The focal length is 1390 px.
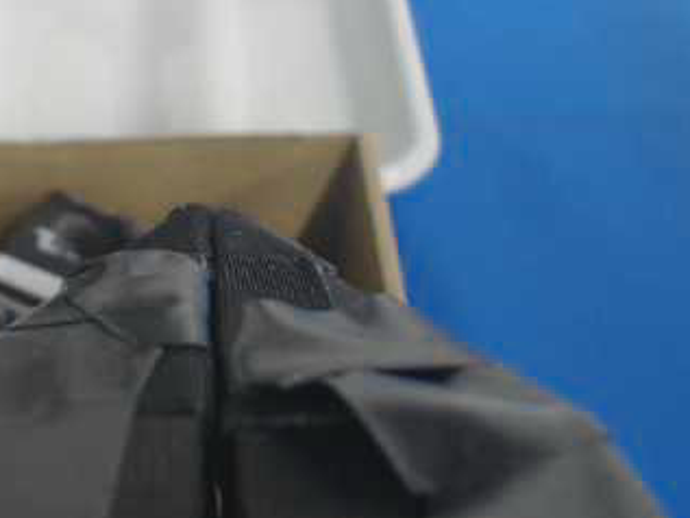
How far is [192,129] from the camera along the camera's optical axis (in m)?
0.526

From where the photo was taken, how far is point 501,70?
0.567m

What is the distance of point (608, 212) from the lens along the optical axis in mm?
517

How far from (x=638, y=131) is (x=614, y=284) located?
8.4 cm

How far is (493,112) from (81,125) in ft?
0.528

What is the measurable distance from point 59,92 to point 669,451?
0.860ft

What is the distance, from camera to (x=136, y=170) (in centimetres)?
44.5

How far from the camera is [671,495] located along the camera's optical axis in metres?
0.435

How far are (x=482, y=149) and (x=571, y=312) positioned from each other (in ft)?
0.274

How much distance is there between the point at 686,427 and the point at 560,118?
0.148 m

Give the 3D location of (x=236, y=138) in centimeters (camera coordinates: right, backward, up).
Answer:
(-3.5, -44.3, 3.9)

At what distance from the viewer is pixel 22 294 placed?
41.7 cm

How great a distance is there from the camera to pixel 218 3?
0.581 m

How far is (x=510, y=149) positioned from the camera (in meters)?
0.536

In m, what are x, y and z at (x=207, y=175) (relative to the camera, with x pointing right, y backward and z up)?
(-0.045, -0.451, 0.027)

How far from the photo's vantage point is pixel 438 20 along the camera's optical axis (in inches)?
23.08

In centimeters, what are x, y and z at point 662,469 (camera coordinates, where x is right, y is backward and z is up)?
(9.8, -44.1, -6.5)

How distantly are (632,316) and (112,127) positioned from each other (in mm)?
203
